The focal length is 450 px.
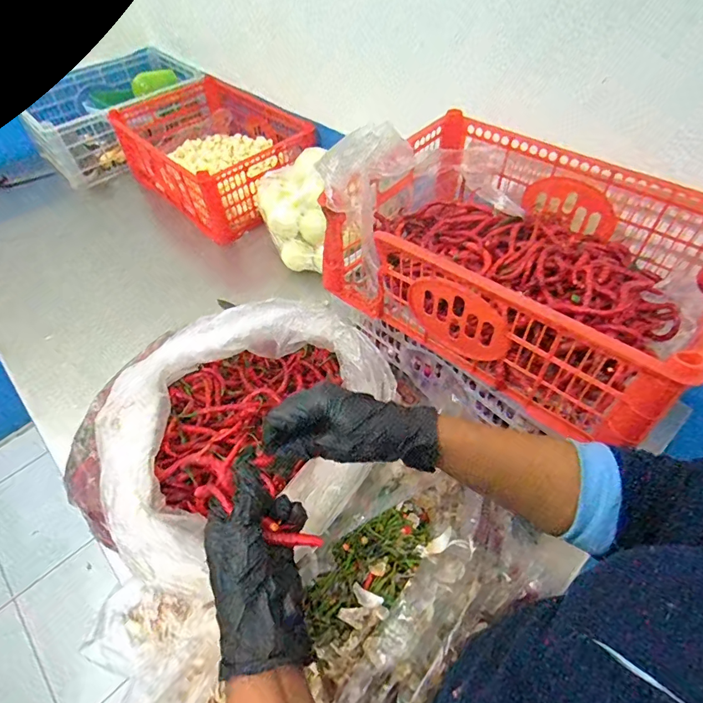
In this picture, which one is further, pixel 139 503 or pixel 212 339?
pixel 212 339

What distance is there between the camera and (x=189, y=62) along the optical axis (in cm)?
119.6

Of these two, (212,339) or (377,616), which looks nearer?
(377,616)

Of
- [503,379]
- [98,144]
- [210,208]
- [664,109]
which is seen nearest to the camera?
[664,109]

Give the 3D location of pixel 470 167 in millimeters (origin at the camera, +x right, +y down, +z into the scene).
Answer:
(164, -255, 615)

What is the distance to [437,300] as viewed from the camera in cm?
47.6

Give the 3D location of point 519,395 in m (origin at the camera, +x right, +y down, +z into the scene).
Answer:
(0.178, 0.047, 0.472)

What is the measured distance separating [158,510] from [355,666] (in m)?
0.228

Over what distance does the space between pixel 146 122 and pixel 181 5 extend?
297mm

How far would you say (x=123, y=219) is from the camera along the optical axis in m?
1.185

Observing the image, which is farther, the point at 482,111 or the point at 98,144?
the point at 98,144

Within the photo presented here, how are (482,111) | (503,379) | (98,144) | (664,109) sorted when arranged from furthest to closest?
(98,144) → (482,111) → (503,379) → (664,109)

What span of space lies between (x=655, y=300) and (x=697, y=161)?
147 millimetres

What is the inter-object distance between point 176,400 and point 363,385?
9.71 inches

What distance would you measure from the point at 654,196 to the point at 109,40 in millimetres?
1451

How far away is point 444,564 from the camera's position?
0.437 m

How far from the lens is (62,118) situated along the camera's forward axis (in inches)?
45.82

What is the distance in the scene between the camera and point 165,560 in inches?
15.28

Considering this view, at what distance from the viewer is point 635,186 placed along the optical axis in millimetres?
524

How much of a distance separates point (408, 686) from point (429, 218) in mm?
513

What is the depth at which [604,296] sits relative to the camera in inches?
18.22

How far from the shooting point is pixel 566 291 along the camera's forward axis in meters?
0.482

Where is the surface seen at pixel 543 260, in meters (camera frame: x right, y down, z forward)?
(0.210, -0.100, 0.487)
